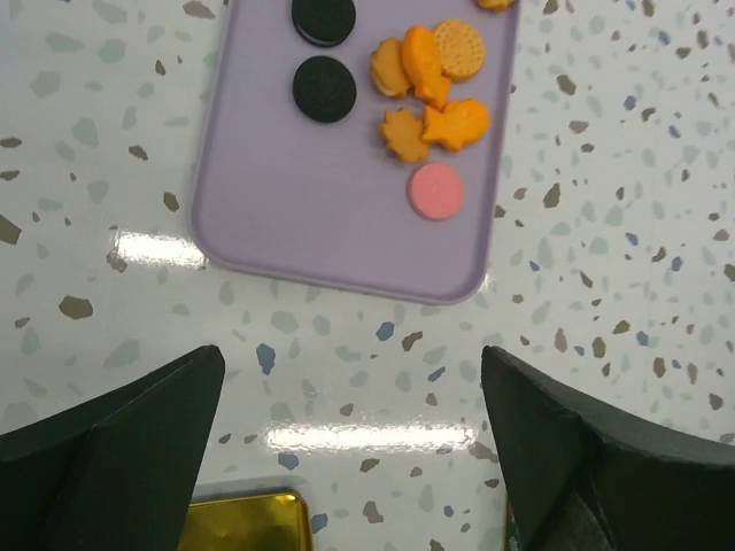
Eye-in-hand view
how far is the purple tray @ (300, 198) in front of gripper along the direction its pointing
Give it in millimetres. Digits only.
176
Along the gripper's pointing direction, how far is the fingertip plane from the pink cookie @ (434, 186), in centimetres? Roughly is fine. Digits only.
20
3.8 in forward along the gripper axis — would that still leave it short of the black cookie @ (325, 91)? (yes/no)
Yes.
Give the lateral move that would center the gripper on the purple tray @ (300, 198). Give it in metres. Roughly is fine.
left by 0.04
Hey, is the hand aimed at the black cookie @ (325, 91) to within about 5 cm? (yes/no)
Yes.
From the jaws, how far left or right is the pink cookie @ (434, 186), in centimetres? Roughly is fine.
right by 6
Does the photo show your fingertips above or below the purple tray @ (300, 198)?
Below.
